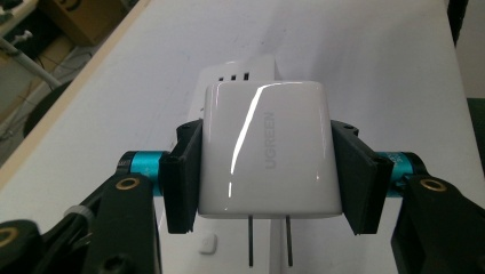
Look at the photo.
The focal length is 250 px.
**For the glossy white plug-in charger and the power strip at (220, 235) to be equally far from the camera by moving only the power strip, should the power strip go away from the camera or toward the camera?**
toward the camera

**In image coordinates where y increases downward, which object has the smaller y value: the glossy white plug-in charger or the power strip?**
the glossy white plug-in charger

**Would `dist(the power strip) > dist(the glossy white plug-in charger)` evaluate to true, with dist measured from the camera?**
yes

